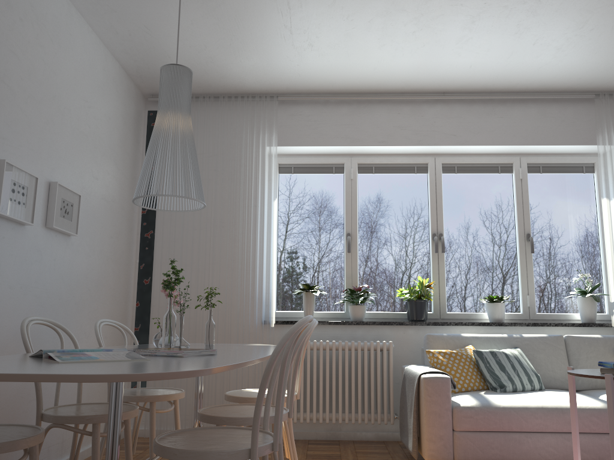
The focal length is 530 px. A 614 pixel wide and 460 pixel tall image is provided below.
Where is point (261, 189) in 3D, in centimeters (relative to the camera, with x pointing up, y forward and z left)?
(42, 451, 39)

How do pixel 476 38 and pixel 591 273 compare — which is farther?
pixel 591 273

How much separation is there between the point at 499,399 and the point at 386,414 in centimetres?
103

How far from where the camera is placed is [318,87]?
14.9ft

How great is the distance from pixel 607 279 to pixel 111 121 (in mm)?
4291

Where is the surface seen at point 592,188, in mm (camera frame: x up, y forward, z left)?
(451, 4759, -2558)

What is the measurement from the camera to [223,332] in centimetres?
435

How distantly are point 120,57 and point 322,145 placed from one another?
1.76 metres

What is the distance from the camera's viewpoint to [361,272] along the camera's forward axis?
470 centimetres

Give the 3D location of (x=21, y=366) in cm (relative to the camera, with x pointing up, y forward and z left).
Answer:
(-33, 137, 74)

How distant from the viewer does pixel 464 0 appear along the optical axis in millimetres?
3327

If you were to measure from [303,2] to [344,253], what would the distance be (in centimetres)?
216

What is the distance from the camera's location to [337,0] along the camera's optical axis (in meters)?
3.34

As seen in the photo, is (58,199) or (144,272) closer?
(58,199)

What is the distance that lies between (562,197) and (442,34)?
200 centimetres

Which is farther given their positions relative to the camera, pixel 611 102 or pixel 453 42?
pixel 611 102

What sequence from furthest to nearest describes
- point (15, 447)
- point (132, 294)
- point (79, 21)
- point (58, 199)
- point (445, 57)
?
point (132, 294) > point (445, 57) > point (79, 21) > point (58, 199) > point (15, 447)

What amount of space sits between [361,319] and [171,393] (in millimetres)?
1904

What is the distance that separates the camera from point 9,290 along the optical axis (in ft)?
8.96

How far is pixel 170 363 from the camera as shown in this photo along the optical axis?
154cm

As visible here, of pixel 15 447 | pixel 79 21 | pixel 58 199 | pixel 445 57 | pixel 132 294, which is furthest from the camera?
pixel 132 294

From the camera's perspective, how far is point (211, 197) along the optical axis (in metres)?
4.52

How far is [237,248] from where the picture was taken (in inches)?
175
